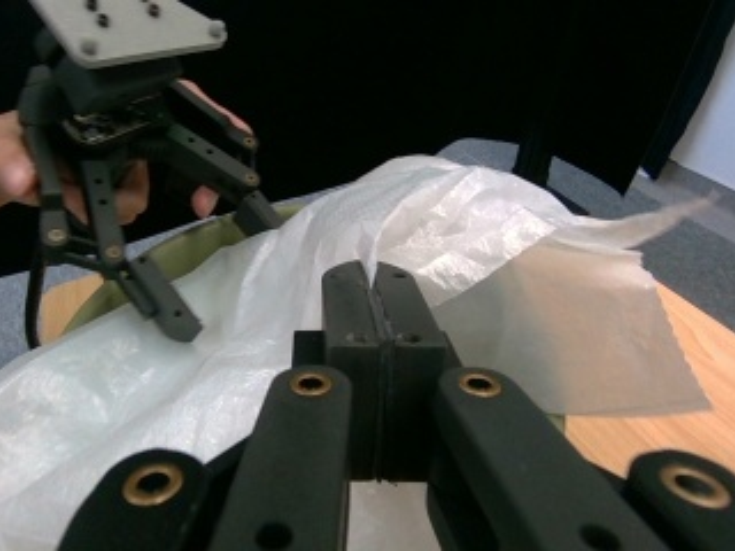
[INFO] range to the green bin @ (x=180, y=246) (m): 0.270
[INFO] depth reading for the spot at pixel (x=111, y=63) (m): 0.164
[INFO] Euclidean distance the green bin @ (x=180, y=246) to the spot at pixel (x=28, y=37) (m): 0.950
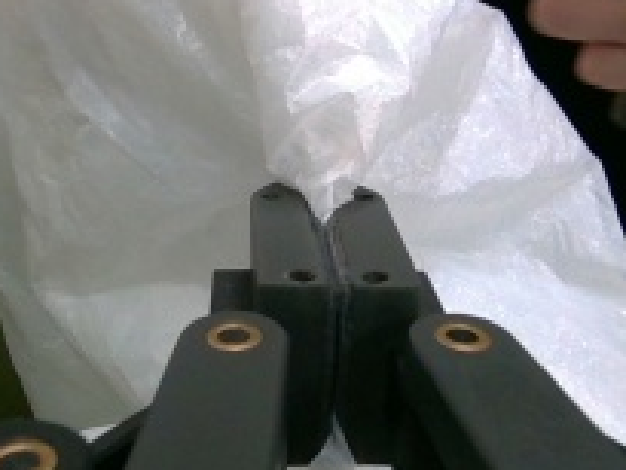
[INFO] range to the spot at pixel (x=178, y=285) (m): 0.144
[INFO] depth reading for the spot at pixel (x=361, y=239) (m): 0.099
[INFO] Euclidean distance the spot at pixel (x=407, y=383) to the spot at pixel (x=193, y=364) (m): 0.024
